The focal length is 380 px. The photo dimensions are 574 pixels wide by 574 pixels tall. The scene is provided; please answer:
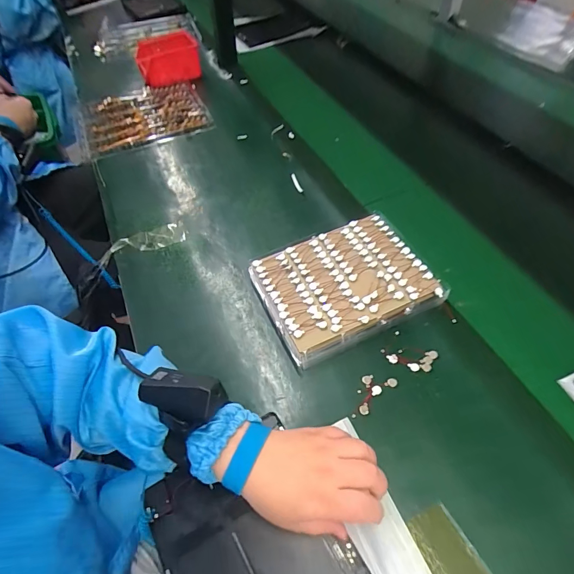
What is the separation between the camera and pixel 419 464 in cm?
37.9

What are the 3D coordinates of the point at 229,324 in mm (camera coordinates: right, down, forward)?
(-75, 49, 497)

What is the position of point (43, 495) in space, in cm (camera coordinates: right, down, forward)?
(-18.0, 15.5, 28.0)

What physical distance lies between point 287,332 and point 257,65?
3.187ft

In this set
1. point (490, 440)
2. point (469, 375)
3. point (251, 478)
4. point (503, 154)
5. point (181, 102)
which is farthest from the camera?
point (181, 102)

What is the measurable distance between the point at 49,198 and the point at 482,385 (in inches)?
46.46

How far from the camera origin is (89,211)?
3.641 feet

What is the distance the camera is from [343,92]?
127.1cm

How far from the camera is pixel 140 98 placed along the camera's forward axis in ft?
2.885

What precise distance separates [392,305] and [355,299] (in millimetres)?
45

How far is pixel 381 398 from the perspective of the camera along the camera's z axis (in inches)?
16.74

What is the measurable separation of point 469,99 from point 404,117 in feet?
0.995

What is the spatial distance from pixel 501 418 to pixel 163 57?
38.39 inches

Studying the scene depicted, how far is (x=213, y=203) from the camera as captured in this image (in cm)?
64.4

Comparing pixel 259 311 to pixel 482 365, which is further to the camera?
pixel 259 311

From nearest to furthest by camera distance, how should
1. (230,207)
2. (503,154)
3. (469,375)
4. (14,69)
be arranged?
(469,375) → (230,207) → (503,154) → (14,69)

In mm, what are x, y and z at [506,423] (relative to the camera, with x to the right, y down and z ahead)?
(230, 143, 396)

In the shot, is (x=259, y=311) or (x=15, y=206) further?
(x=15, y=206)

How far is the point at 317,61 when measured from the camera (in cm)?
112.2

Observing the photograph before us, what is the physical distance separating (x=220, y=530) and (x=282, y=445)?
0.109 meters

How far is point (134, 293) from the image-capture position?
0.547m

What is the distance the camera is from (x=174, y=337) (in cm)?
50.0

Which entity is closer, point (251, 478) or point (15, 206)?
point (251, 478)
